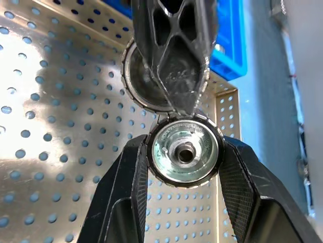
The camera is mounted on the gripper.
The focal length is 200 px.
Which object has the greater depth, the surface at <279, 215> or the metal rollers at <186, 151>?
the metal rollers at <186, 151>
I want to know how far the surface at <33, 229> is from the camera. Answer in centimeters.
13.4 cm
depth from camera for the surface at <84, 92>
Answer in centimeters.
17.6 cm
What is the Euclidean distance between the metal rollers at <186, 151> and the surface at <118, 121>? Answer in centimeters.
11.4 cm
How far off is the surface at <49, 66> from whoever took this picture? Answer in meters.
0.160 m
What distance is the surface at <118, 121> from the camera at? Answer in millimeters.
192 mm
